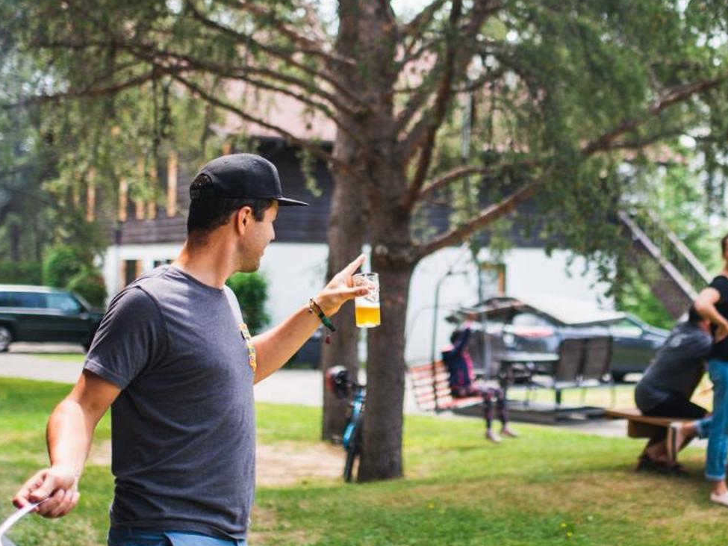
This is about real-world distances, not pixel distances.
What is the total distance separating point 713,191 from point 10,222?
78.3ft

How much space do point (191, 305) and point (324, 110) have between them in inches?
371

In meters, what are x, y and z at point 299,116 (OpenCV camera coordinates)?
(-0.72, -1.77, 14.87)

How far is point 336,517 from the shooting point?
368 inches

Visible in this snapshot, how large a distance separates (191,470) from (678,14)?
7.20 meters

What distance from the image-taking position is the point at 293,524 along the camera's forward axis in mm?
9203

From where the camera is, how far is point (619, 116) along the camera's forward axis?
36.6 feet

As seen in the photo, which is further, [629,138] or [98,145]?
[98,145]

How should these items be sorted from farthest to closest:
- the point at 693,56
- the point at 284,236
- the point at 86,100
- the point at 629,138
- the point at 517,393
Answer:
the point at 284,236, the point at 517,393, the point at 86,100, the point at 629,138, the point at 693,56

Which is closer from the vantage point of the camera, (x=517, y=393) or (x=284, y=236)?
(x=517, y=393)

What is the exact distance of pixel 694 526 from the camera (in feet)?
27.8

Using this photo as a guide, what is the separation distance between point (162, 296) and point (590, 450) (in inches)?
439

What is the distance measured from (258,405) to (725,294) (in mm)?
12290

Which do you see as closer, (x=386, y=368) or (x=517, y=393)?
(x=386, y=368)

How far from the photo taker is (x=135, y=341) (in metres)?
3.20

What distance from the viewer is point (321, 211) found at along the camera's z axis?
118ft

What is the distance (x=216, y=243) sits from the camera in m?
3.42

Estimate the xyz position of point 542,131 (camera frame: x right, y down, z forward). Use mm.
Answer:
(1583, -1253, 11533)

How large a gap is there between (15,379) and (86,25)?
14.1m

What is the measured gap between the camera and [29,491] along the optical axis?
9.54ft

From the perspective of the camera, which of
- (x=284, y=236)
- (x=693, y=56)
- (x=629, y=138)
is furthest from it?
(x=284, y=236)

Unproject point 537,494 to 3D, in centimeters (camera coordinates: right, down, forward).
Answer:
(129, 165, 977)

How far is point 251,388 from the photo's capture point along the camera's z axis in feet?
11.6
